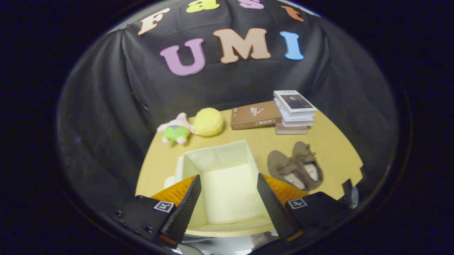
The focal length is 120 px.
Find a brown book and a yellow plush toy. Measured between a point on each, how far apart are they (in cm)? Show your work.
Brown book: at (259, 114), depth ~ 59.4 cm
Yellow plush toy: at (208, 122), depth ~ 56.7 cm
Difference in the image plane ~ 26.6 cm
Depth difference = 59.4 - 56.7 = 2.7 cm
Distance = sqrt(difference in the image plane**2 + depth difference**2) = sqrt(26.6**2 + 2.7**2) = 26.7 cm
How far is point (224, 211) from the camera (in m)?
0.300
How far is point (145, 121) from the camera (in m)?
0.783
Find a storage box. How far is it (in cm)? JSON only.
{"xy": [229, 213], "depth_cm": 29.2}
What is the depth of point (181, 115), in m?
0.718
